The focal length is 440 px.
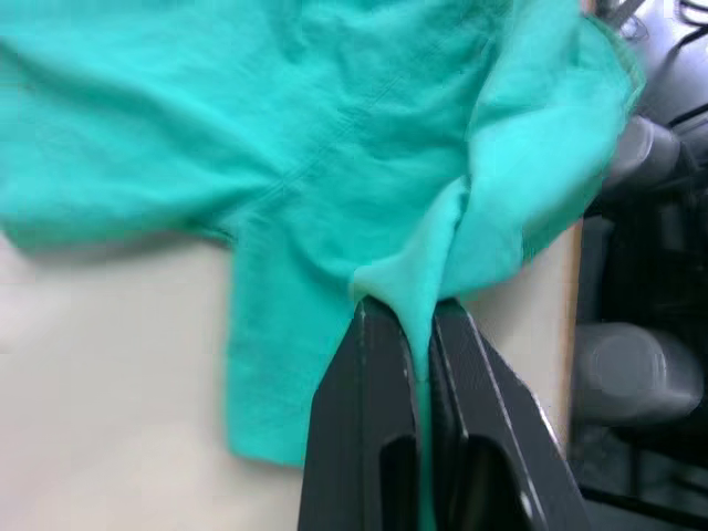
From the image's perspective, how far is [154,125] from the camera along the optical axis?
20.2cm

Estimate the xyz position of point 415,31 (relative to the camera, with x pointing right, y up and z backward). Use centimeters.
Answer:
(3.4, 12.4, -23.0)

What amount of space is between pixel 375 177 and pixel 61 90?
0.495ft

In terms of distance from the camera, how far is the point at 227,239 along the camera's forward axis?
0.672ft

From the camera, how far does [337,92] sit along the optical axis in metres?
0.23

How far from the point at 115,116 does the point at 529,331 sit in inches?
8.85

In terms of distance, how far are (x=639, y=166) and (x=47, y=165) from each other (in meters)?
0.53

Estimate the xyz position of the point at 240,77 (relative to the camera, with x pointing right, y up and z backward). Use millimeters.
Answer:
(-57, 95, -223)

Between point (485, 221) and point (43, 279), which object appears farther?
point (43, 279)

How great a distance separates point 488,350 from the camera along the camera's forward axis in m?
0.07

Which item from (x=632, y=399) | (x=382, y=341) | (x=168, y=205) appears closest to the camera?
(x=382, y=341)

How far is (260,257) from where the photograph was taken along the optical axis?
0.20 metres

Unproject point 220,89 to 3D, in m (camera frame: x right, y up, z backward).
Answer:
(-0.065, 0.087, -0.216)

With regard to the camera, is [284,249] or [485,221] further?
[284,249]

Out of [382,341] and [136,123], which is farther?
[136,123]

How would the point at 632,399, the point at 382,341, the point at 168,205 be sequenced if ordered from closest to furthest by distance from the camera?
the point at 382,341 → the point at 168,205 → the point at 632,399

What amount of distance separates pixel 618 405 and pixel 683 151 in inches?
12.05

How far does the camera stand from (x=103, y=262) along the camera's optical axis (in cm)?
20.5

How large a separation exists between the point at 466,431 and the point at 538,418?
1.2 cm

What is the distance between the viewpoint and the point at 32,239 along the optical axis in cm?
19.4

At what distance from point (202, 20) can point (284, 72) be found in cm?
4.9

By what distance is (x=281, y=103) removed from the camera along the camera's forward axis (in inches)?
8.78

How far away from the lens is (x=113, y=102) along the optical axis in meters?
0.20
